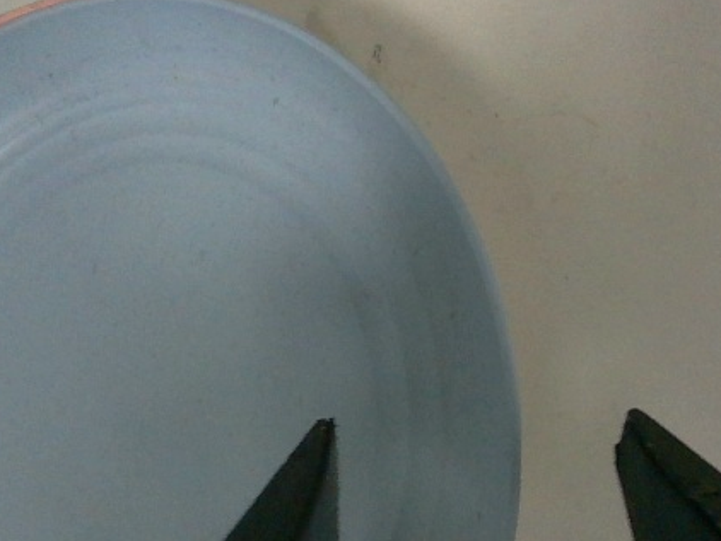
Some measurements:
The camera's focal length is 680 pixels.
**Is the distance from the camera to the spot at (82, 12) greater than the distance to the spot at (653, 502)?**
yes

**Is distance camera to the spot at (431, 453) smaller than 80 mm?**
no

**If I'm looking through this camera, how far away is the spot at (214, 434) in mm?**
185 mm

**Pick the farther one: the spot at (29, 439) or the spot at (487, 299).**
the spot at (29, 439)

